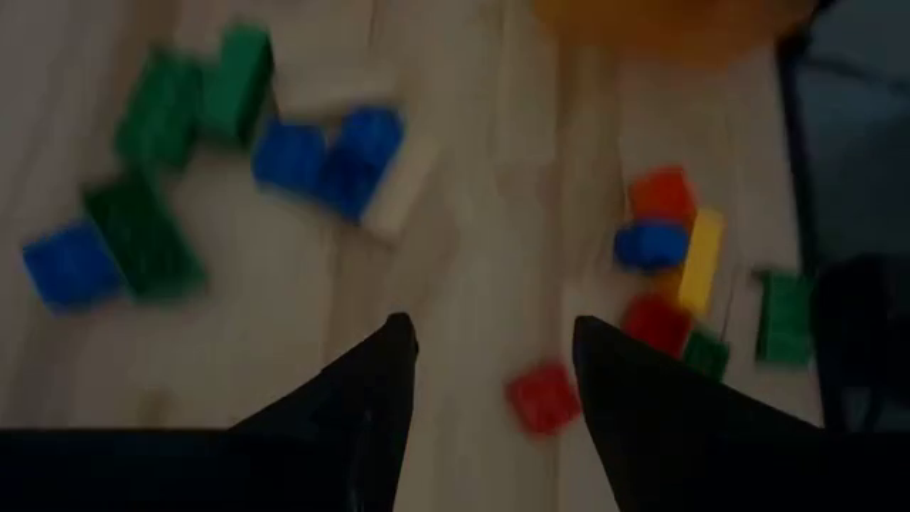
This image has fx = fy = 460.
Going by the picture, should the blue studded plastic brick located at (74, 270) be shifted right or left to make it less off-centre?
=> right
When passing the blue studded plastic brick located at (74, 270) over to the small red brick located at (542, 396), does the object travel leftward in the photo?
=> no
